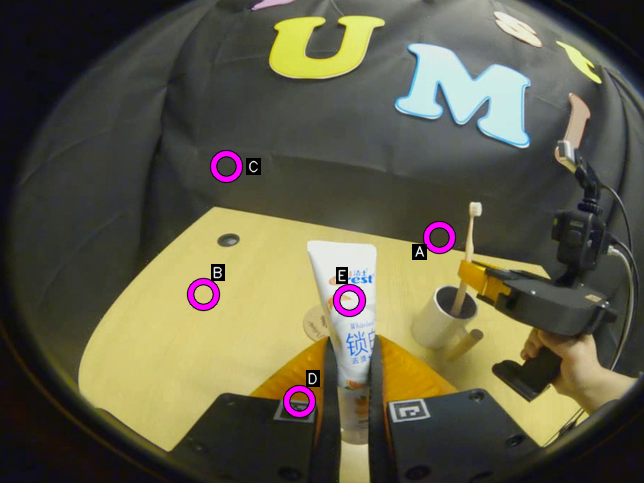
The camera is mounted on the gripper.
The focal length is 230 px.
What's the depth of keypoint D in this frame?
The distance from the camera to keypoint D is 68 millimetres.

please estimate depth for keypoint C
The camera is separated from keypoint C by 701 millimetres.

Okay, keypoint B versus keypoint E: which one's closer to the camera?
Out of keypoint B and keypoint E, closest to the camera is keypoint E.

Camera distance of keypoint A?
Along the camera's viewing axis, keypoint A is 659 millimetres out.

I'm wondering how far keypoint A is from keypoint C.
Straight-line distance, keypoint C to keypoint A: 760 millimetres.

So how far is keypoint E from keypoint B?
The direct distance between keypoint E and keypoint B works out to 427 millimetres.

